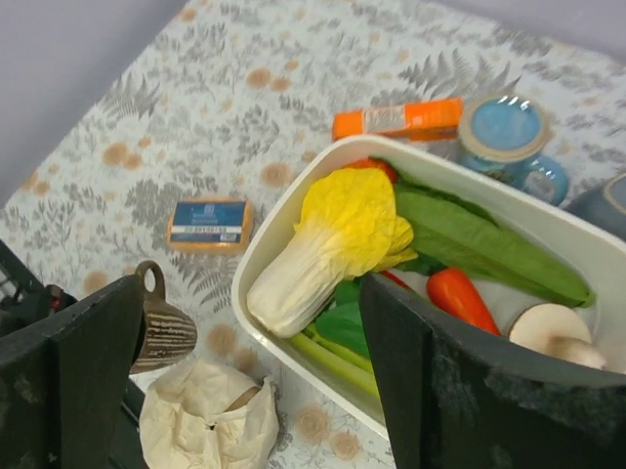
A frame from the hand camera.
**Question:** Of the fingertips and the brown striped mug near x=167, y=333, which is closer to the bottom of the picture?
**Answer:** the brown striped mug near x=167, y=333

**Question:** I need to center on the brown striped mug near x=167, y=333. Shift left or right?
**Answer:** left

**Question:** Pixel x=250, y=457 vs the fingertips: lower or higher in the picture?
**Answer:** lower

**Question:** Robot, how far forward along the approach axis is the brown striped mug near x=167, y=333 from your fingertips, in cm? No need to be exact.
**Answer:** about 8 centimeters

